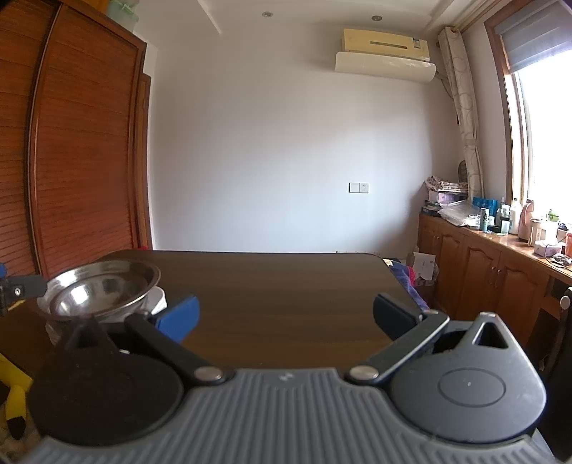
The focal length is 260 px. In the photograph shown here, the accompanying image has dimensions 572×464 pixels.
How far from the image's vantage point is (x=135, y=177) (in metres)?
1.297

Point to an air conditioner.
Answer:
(386, 54)

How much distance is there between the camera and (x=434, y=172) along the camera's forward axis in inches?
80.38

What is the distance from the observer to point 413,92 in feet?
6.262

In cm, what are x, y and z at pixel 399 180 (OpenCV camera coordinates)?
(94.9, -46.5, 209.5)

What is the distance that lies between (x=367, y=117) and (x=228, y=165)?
1262 millimetres

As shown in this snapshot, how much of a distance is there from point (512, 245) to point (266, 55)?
2336 millimetres

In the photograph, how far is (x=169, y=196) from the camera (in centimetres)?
230.8

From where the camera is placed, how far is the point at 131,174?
1.266 m

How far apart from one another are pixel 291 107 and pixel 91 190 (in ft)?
5.500

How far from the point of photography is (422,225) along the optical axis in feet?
6.831

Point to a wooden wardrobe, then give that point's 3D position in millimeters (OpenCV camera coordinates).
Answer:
(82,150), at (-914, -374, 870)

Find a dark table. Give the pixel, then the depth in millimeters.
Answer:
(279,286), 427 millimeters

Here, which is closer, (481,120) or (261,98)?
(481,120)

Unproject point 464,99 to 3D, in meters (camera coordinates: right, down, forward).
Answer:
(1.389, -1.064, 1.534)

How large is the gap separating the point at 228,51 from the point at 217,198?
140.4cm

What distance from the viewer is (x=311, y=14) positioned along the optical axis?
5.581 feet

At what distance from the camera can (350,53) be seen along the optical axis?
1.706m

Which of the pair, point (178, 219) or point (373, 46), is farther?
point (178, 219)

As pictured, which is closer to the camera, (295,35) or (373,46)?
(373,46)
